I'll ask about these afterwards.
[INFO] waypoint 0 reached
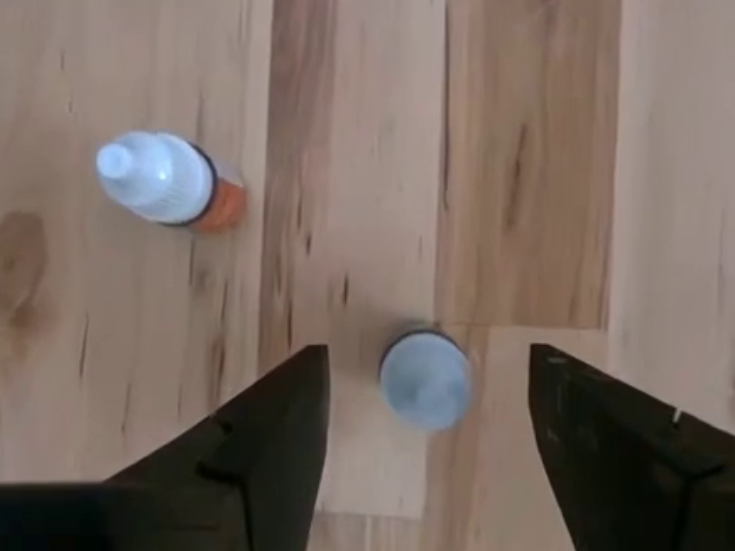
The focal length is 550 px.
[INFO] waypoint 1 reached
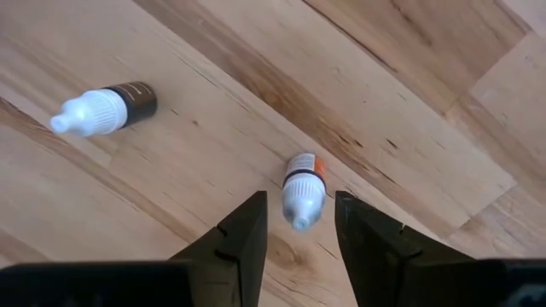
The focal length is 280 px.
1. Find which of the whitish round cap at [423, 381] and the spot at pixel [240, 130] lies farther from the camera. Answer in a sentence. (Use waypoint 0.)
The more distant is the spot at pixel [240, 130].
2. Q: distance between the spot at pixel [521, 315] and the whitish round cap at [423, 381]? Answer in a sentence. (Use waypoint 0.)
I get 0.048 m.
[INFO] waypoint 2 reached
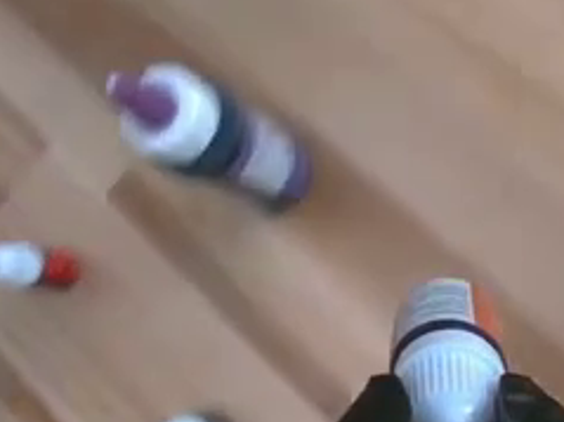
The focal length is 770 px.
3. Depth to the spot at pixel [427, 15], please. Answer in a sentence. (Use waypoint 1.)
It's roughly 0.110 m from the lens.
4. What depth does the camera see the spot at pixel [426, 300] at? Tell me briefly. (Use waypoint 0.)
Roughly 0.138 m.
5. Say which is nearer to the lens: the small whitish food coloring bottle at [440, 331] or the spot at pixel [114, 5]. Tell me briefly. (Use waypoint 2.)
Going with the small whitish food coloring bottle at [440, 331].
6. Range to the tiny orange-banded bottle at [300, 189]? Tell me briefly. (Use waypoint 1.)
Around 0.106 m.
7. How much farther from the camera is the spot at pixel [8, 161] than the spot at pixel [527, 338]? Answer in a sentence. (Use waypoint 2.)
The spot at pixel [8, 161] sits 0.102 m further back.
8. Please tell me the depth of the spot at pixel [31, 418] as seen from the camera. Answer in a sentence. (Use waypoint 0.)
It's roughly 0.145 m from the lens.
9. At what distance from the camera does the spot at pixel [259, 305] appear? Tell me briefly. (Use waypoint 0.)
About 0.141 m from the camera.
